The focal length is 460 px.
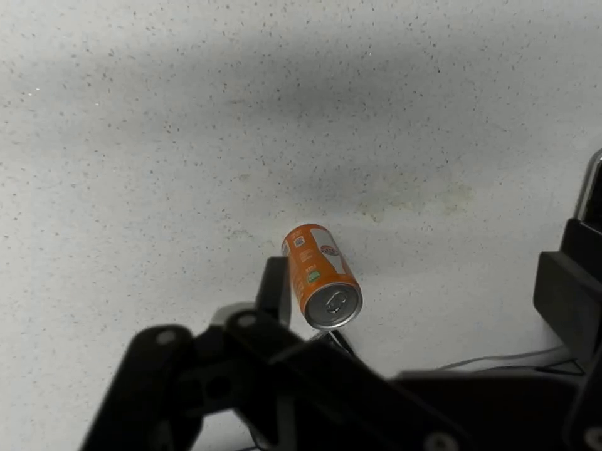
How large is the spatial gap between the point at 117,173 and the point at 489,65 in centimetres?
35.9

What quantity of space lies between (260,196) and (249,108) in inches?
3.43

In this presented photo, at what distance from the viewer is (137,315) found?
1.586 feet

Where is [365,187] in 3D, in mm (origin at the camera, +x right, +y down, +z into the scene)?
(67, -39, 470)

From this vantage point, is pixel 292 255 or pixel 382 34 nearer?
pixel 382 34

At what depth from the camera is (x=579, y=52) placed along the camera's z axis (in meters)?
0.447

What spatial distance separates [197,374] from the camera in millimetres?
105

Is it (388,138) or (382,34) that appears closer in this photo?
(382,34)

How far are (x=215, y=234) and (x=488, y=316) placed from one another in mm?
392

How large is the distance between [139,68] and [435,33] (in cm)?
25.7

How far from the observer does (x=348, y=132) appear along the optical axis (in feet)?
1.428

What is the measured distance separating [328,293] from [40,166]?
0.262 meters

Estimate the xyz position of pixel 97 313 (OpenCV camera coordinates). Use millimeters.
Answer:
(-203, 88, 471)

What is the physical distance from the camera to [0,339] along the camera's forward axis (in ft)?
1.511

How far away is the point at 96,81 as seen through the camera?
1.206 ft

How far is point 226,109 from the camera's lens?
1.313ft

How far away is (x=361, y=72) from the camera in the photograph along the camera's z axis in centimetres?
40.9

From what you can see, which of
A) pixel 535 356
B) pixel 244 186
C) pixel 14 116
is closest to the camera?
pixel 14 116

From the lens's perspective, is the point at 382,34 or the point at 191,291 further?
the point at 191,291

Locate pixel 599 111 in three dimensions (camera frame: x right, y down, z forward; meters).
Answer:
(0.330, -0.126, 0.488)

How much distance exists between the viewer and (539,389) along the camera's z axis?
0.291ft

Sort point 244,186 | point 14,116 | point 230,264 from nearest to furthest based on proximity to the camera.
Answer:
1. point 14,116
2. point 244,186
3. point 230,264

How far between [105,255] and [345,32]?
0.982 feet
